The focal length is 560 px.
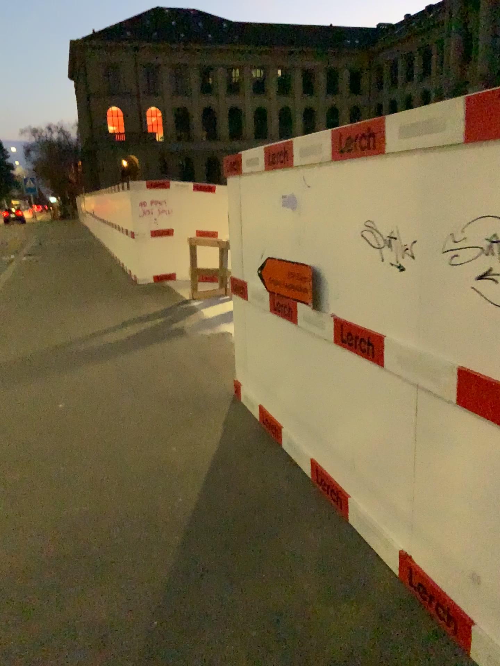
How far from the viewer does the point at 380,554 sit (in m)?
2.75

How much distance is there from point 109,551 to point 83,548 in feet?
0.52

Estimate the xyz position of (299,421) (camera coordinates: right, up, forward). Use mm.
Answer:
(336, -636, 3682)

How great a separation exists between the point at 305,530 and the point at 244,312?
195 centimetres

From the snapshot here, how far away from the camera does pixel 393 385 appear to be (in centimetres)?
254

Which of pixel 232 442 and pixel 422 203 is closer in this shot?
pixel 422 203

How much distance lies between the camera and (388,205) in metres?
2.40

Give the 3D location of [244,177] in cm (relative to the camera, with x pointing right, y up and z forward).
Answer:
(-3, 111, 414)

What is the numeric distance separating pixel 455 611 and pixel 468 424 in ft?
2.62

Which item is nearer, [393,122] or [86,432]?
[393,122]

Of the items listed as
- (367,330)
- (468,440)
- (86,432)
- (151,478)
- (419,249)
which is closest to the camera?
(468,440)

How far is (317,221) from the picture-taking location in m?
3.08

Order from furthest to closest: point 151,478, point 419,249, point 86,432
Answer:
point 86,432 → point 151,478 → point 419,249

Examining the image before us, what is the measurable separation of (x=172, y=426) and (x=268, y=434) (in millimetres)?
805

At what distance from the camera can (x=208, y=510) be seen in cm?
328

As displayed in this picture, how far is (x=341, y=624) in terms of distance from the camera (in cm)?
237

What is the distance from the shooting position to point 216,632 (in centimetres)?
237

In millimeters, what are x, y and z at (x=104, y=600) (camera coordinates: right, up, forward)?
(-674, -1284, 2586)

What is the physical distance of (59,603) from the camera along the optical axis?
2.59 metres

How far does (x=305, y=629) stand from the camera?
7.72ft

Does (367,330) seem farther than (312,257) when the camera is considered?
No

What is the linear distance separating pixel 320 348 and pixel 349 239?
749mm

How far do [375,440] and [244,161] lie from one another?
7.76 feet
